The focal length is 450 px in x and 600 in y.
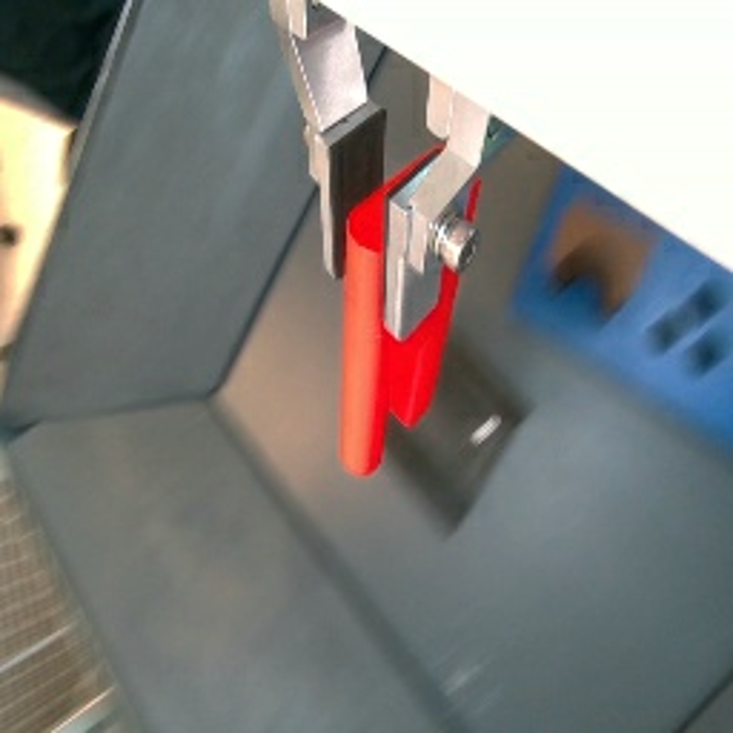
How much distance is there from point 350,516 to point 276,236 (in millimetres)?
246

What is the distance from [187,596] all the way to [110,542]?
0.317 ft

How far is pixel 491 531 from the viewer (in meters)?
0.419

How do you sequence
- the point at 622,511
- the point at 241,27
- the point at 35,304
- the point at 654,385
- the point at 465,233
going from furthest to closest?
the point at 35,304
the point at 241,27
the point at 622,511
the point at 654,385
the point at 465,233

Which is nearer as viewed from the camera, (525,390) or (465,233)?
(465,233)

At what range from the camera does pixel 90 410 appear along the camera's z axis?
1.732ft

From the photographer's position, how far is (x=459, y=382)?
16.79 inches

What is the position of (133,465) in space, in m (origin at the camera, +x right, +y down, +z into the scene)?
(-0.258, 0.085, 0.510)

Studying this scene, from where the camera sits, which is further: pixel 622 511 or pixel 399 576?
pixel 399 576

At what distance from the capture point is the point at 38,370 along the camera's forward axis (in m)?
0.500

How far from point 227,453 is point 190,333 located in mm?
114

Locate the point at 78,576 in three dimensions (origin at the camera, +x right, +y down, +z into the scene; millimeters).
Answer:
(-285, 161, 452)

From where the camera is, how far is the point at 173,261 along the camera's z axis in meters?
0.489

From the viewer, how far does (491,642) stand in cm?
41.8

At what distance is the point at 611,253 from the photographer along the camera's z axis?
0.337 m

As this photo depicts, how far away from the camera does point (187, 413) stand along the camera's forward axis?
547mm

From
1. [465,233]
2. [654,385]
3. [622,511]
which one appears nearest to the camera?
[465,233]

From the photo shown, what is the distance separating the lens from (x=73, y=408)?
52.2 cm

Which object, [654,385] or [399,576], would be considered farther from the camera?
[399,576]

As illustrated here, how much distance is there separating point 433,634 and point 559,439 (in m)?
0.188

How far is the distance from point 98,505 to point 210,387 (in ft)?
0.501

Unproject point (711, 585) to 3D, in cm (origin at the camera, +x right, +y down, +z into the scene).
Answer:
(28.0, 13.0, 35.1)

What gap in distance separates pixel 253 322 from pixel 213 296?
0.050 metres
